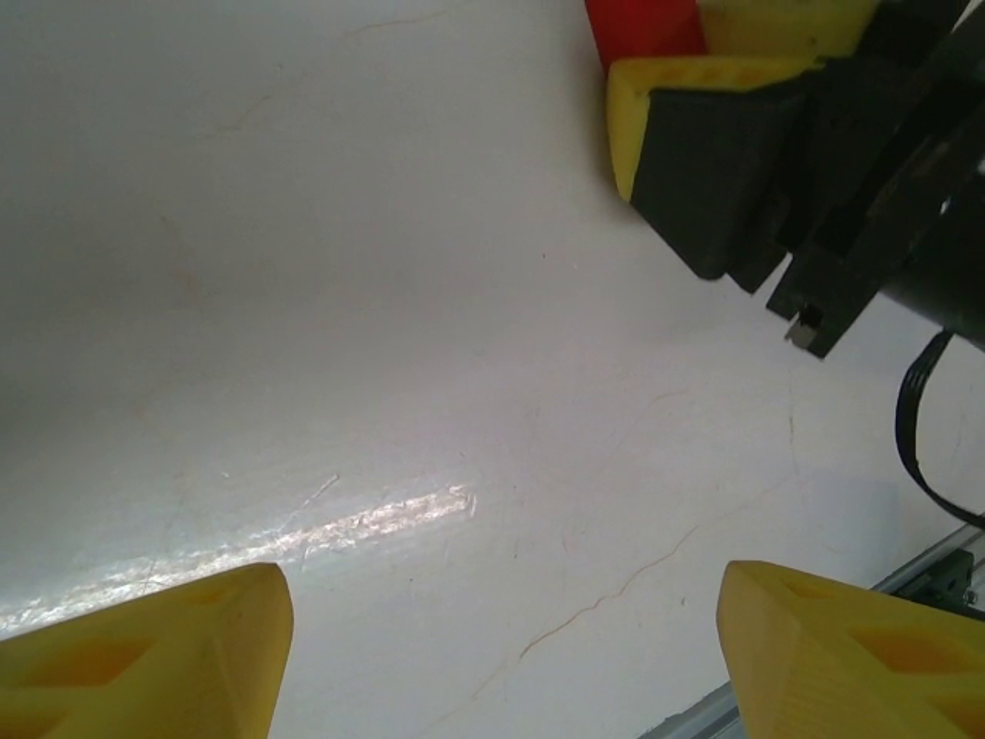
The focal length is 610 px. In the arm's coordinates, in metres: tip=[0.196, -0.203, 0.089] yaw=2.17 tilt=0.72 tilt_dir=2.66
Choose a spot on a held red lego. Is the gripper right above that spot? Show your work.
Held red lego: pixel (644, 26)
Where the gripper would land: (321, 478)
Offset right in the image ≈ 0.099 m
Offset up in the image ≈ 0.124 m
Image right, in the arm's axes = (cos(yaw), sin(yaw)) = (cos(2.17), sin(2.17)) = (-0.564, 0.826)
Image up, in the arm's axes = (-sin(yaw), cos(yaw)) = (-0.826, -0.564)
Move = offset right × image right + offset up × image up = 0.099 × (-0.564, 0.826) + 0.124 × (-0.826, -0.564) = (-0.158, 0.012) m
New position = tip + move = (0.196, -0.203) + (-0.158, 0.012) = (0.038, -0.191) m
Distance to move = √((-0.158)² + 0.012²) = 0.158 m
Lined up (within 0.02 m)? 0.158 ≥ 0.02, so no
